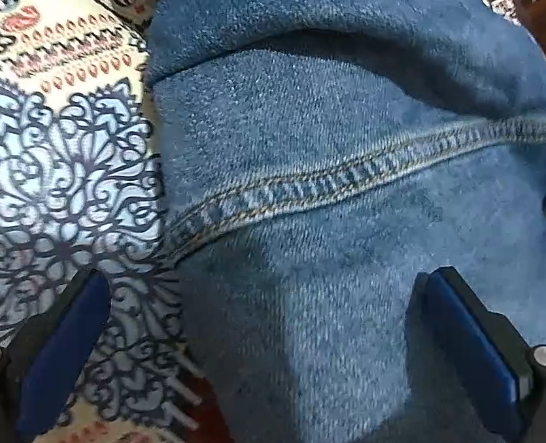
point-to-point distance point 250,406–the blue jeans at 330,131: 80mm
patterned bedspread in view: true
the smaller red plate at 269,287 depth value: not in the image
